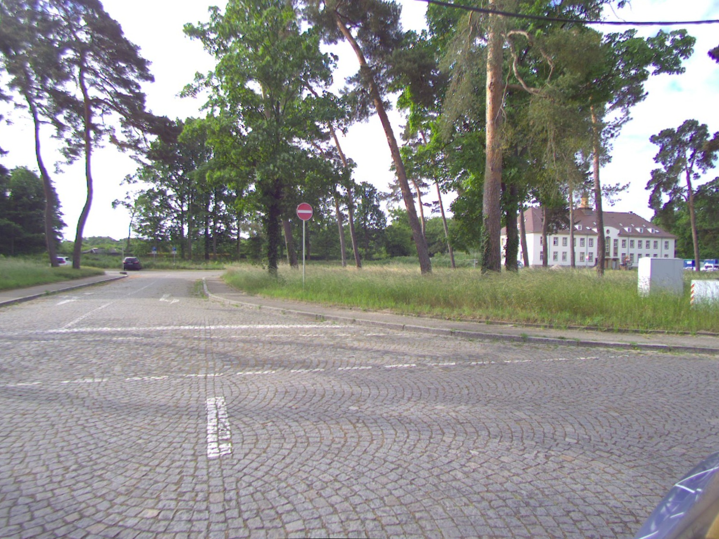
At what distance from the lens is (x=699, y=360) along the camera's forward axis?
24.7ft

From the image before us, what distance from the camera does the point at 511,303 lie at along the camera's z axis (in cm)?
1170

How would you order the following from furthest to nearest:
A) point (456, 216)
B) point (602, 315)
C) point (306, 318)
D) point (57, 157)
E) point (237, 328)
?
1. point (57, 157)
2. point (456, 216)
3. point (306, 318)
4. point (602, 315)
5. point (237, 328)

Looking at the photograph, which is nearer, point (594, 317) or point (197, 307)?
point (594, 317)

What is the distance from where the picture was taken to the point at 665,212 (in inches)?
2609

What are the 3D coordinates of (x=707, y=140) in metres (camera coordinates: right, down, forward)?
(18.46, -6.61, 24.92)

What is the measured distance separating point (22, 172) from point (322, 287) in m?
80.7

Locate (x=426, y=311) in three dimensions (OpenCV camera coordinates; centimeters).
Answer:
(175, 107, 1196)

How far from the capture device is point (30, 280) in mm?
20043

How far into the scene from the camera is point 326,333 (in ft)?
30.8

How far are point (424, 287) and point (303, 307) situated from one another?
3.72 m

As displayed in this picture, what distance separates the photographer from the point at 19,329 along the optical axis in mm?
8983

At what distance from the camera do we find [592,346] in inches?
353

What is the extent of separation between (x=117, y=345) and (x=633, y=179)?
14150mm

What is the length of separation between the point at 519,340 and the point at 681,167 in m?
70.8

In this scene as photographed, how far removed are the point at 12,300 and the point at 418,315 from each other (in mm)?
12917

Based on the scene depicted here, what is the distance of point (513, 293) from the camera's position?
1159 centimetres

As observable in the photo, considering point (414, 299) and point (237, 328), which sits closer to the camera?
point (237, 328)

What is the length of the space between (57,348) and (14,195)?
287 ft

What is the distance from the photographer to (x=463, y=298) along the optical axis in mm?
12168

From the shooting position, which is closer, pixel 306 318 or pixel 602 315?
pixel 602 315

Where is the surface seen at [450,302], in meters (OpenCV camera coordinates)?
(2.43, 0.87, 12.24)

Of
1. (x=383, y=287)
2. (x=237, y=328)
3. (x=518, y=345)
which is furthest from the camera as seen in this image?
(x=383, y=287)
